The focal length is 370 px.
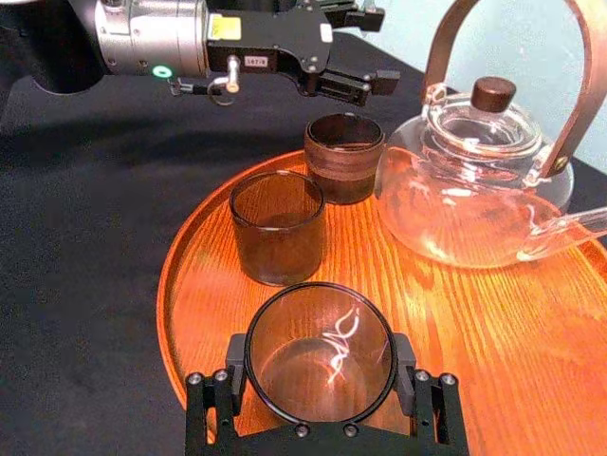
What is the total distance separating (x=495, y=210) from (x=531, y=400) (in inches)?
4.67

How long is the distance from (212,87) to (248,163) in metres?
0.117

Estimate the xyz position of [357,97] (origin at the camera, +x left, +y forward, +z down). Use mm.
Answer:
(-42, 302, -110)

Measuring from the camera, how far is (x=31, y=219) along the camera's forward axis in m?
0.348

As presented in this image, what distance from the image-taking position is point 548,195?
24.4 centimetres

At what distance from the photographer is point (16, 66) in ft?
0.966

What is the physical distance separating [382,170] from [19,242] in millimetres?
321

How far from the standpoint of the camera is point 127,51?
0.287 m

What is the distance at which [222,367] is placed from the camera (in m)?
0.234

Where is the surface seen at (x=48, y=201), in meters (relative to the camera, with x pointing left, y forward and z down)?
(0.256, 0.369, -0.032)

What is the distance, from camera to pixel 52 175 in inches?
15.86

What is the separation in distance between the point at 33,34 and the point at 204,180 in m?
0.175

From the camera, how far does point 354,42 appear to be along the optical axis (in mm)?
717

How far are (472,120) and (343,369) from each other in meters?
0.192

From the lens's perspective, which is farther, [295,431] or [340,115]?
[340,115]

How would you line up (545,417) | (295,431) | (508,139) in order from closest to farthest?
(295,431)
(545,417)
(508,139)

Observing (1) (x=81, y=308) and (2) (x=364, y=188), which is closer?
(1) (x=81, y=308)

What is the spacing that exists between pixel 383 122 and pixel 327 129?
0.149m

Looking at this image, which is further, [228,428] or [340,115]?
[340,115]

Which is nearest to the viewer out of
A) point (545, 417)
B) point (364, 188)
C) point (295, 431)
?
point (295, 431)

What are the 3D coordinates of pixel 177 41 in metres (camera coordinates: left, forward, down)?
(0.098, 0.286, -0.148)

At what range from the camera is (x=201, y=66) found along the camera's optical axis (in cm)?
30.0

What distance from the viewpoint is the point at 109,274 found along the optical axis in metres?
0.297
